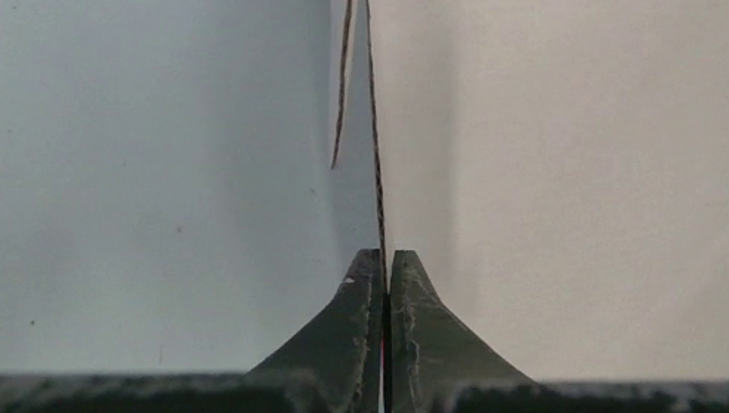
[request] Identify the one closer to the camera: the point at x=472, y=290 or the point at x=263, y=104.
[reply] point at x=472, y=290
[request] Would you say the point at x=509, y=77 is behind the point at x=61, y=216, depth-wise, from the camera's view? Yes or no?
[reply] no
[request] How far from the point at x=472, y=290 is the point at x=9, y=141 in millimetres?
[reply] 311
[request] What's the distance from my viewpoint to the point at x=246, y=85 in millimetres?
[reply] 394
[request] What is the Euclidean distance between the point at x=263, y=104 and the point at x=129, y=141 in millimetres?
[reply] 81
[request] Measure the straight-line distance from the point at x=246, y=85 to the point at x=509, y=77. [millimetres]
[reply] 262
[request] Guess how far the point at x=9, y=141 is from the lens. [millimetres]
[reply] 379
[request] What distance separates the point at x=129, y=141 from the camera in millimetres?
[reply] 378
